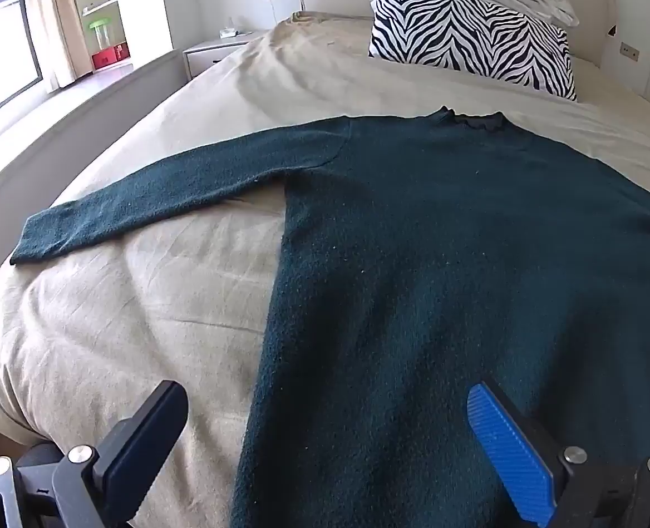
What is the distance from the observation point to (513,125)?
446mm

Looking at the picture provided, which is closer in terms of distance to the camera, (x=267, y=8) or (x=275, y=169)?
(x=275, y=169)

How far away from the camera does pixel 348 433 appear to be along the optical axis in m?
0.173

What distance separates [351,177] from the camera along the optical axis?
13.20 inches

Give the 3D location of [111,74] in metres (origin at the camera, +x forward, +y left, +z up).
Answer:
(1.336, 1.130, 1.021)

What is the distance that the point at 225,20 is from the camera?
5.671ft

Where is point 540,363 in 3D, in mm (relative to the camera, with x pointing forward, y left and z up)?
(193, -148, -67)

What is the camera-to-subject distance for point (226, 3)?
5.415 ft

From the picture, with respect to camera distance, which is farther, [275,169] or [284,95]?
[284,95]

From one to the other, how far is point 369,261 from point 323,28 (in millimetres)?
1406

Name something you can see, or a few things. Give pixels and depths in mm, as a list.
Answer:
- beige sheet [131, 297]: 247 mm
- nightstand [215, 50]: 1545 mm
- zebra-striped pillow [471, 36]: 691 mm
- dark teal long-sleeved sweater [437, 258]: 264 mm

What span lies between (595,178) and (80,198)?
2.319ft

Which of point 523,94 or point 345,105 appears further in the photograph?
point 523,94

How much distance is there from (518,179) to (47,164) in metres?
1.347

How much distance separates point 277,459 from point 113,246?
10.19 inches

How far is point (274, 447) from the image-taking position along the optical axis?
16.4 cm

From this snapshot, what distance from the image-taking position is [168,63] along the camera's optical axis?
4.893ft

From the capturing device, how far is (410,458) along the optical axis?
16.0 cm
